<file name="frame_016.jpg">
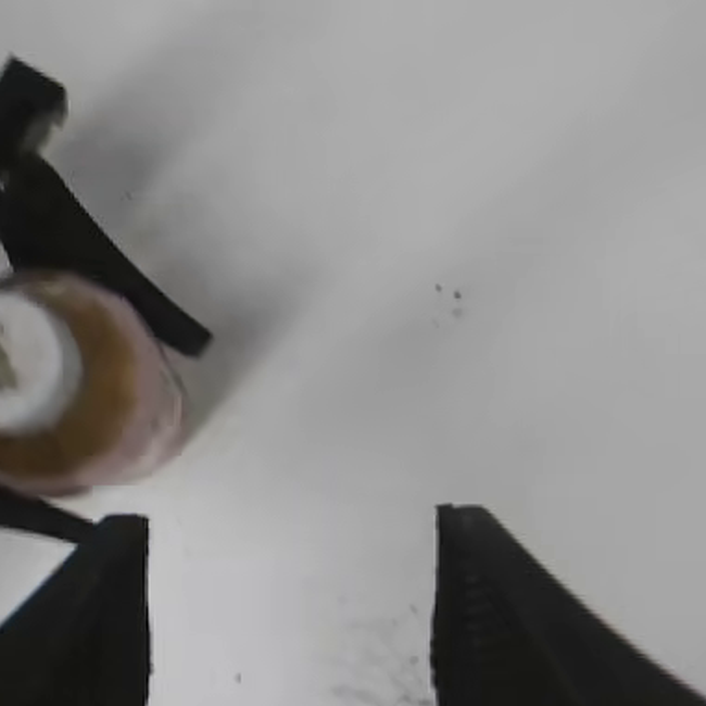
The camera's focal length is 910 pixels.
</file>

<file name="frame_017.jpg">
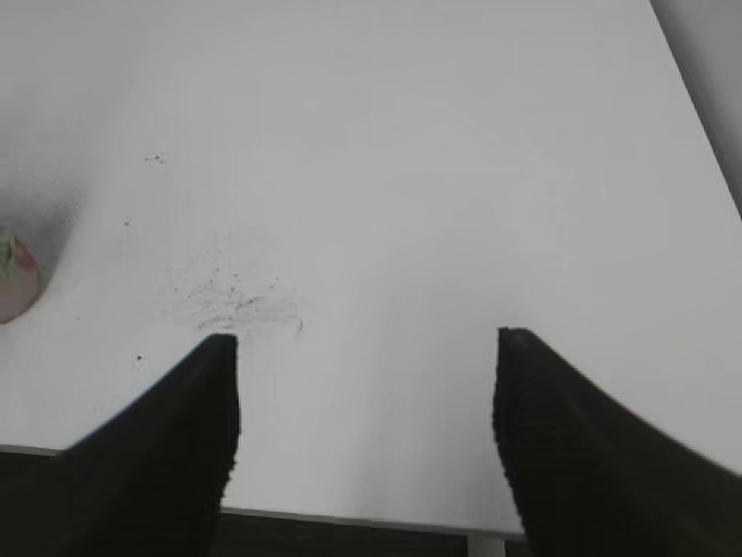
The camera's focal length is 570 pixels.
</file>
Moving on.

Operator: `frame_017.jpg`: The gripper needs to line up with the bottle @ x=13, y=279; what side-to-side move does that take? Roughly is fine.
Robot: My estimate is 24 cm to the left.
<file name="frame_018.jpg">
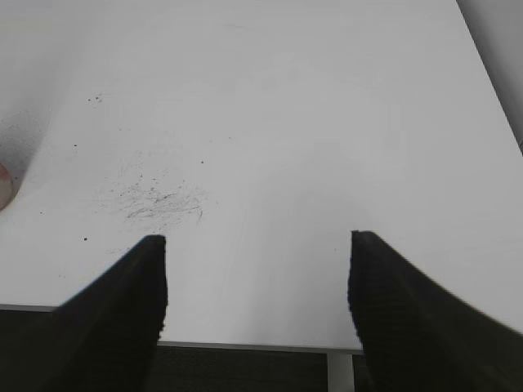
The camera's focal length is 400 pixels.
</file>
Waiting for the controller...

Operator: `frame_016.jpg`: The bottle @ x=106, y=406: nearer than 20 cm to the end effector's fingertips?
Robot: Yep
